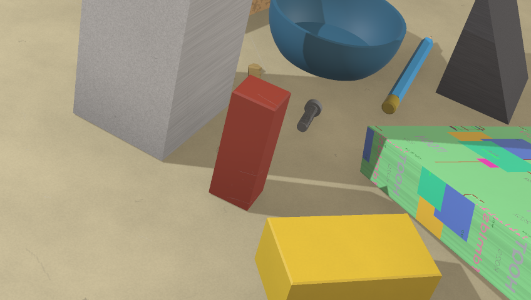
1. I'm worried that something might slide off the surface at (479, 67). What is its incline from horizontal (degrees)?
90
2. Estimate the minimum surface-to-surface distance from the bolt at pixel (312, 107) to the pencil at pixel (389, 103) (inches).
1.6
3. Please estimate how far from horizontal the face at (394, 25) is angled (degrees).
85
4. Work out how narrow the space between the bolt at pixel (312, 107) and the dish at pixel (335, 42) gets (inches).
1.2
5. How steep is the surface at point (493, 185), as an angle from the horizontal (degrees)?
20
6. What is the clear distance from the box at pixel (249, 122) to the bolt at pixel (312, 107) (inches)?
2.1
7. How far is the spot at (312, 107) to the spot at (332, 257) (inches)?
5.2
